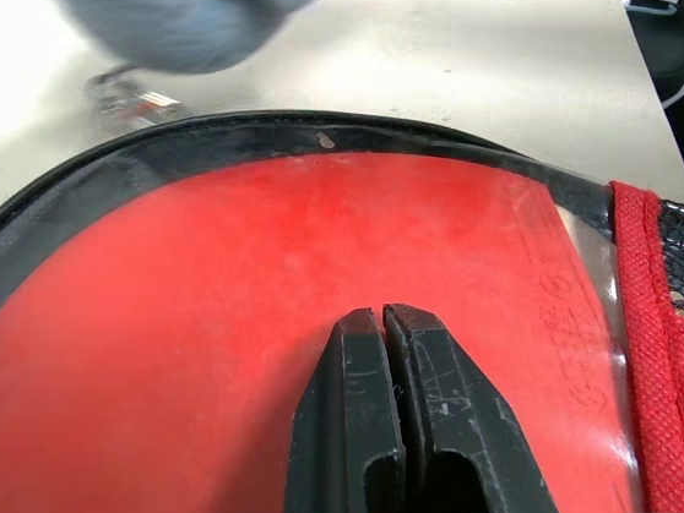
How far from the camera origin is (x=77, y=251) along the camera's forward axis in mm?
120

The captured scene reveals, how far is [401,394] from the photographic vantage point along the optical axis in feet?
0.230

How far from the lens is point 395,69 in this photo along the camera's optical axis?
212 mm

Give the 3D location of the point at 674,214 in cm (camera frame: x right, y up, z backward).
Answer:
(9.7, 1.2, -14.1)

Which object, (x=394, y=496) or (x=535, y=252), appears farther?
(x=535, y=252)

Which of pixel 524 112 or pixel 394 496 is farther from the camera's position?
pixel 524 112

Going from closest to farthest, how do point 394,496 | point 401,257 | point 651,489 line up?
1. point 394,496
2. point 651,489
3. point 401,257

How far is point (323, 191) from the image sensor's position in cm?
14.0

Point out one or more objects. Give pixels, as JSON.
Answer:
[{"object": "small metal chain", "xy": [126, 88]}]

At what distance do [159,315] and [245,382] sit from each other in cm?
2.7

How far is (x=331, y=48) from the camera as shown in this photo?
0.216 metres

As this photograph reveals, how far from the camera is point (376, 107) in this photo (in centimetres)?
19.3

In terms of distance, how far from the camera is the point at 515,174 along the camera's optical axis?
5.52 inches

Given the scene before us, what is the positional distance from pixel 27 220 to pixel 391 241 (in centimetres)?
9.4

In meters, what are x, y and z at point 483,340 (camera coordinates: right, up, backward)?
(0.032, -0.019, -0.111)

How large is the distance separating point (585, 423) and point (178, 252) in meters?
0.101

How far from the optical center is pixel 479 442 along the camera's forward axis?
6.1 cm
